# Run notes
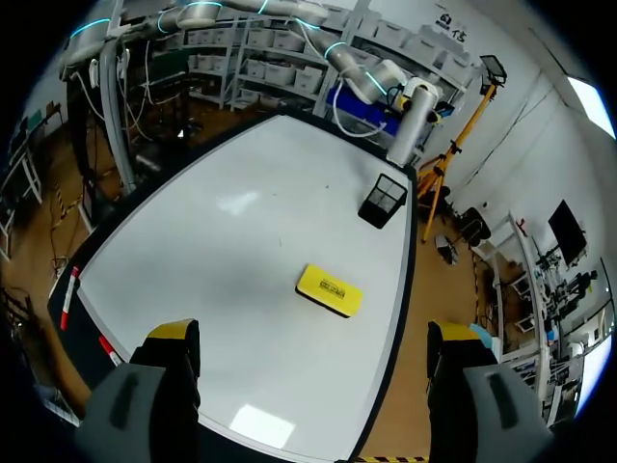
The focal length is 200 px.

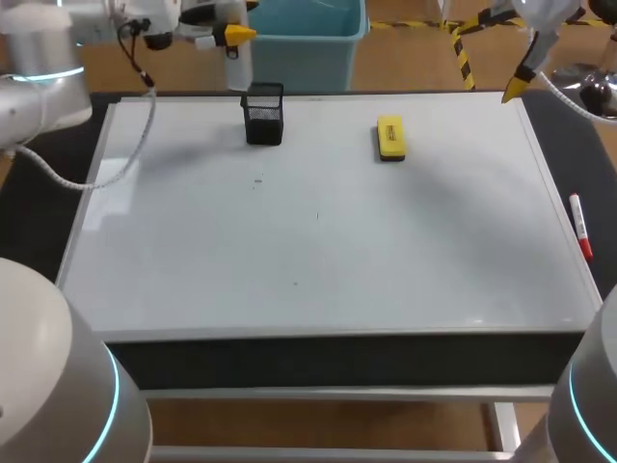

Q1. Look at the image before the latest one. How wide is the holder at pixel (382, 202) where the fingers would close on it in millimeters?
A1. Roughly 73 millimetres.

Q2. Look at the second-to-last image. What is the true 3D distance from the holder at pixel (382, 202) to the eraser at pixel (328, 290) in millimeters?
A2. Roughly 239 millimetres.

